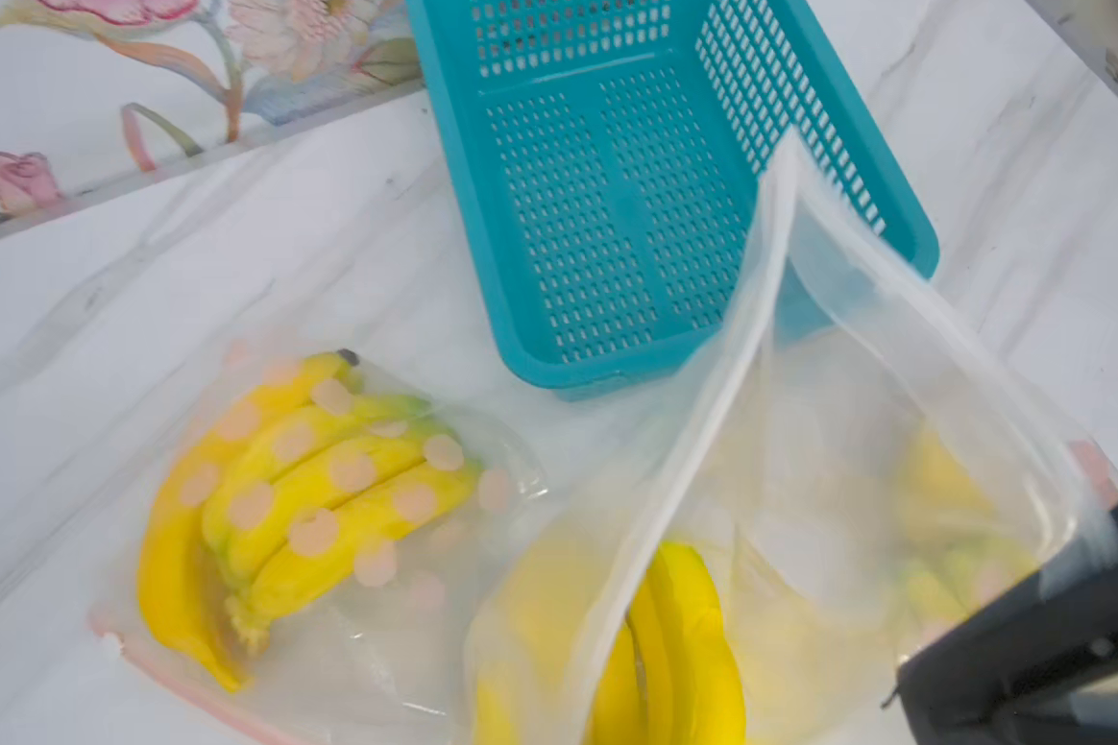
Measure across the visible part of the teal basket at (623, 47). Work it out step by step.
Actual span ≈ 26.2 cm
Edges: (455, 185), (836, 58)
Apparent span = √((836 − 455)² + (185 − 58)²) = 402 px
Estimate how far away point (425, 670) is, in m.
0.39
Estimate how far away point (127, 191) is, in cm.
51.8
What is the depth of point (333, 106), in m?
0.55
